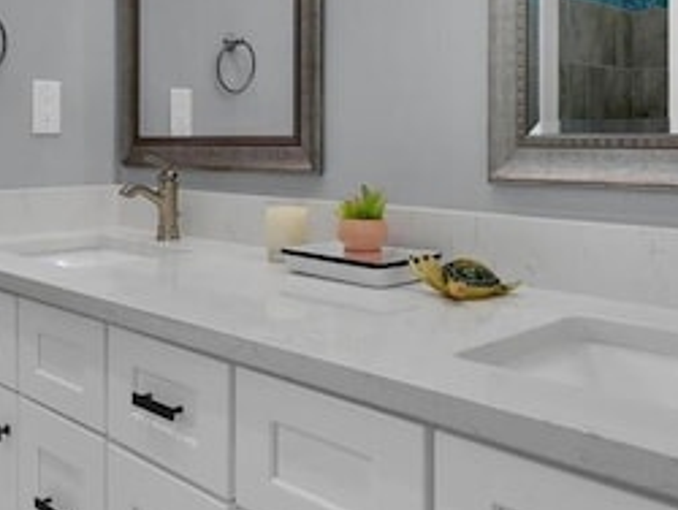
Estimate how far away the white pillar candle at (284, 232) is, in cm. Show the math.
Edges: (276, 205), (276, 259)
True span ≈ 10.0 cm
Span in pixels = 259 − 205 = 54 px
Focal length ≈ 880 px
Depth = focal length × true span ÷ span in pixels = 880 × 10.0 ÷ 54 = 163.0 cm
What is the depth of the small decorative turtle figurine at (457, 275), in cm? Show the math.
Edges: (415, 277), (511, 283)
True span ≈ 13.6 cm
Span in pixels = √((511 − 415)² + (283 − 277)²) = 96 px
Depth = focal length × true span ÷ span in pixels = 880 × 13.6 ÷ 96 = 124.7 cm
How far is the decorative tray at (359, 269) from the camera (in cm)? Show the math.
Edges: (281, 260), (418, 270)
True span ≈ 21.4 cm
Span in pixels = √((418 − 281)² + (270 − 260)²) = 137 px
Depth = focal length × true span ÷ span in pixels = 880 × 21.4 ÷ 137 = 137.5 cm
